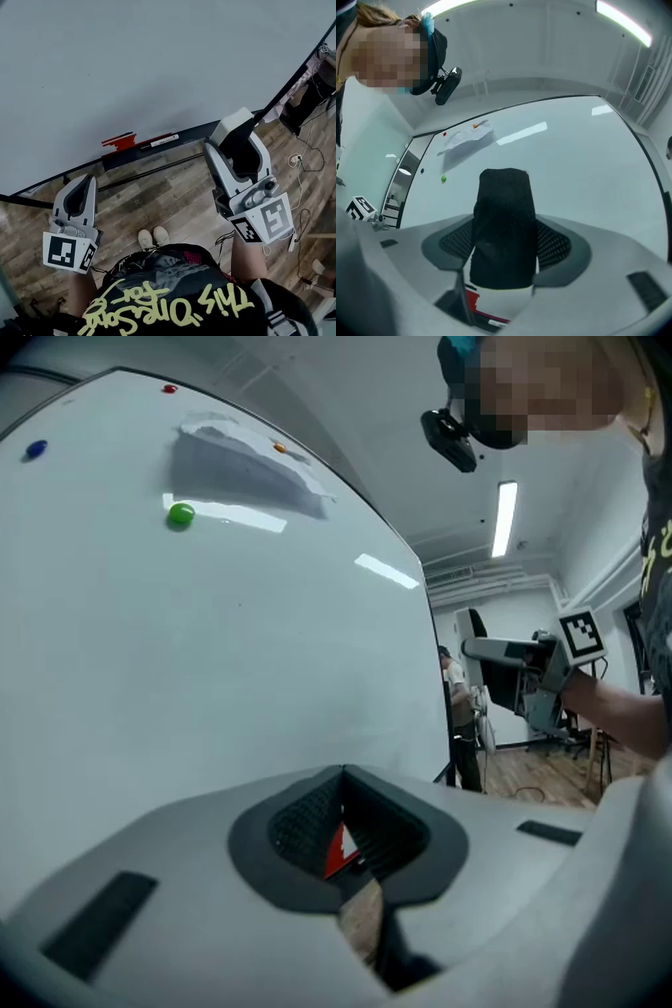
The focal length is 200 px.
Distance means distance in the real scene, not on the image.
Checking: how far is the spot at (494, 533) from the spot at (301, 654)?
3205 mm

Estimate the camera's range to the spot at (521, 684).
212 mm

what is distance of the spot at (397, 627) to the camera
474 mm

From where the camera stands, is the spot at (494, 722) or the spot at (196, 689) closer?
the spot at (196, 689)

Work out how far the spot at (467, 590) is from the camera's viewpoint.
3242 mm

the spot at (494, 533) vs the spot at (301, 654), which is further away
the spot at (494, 533)

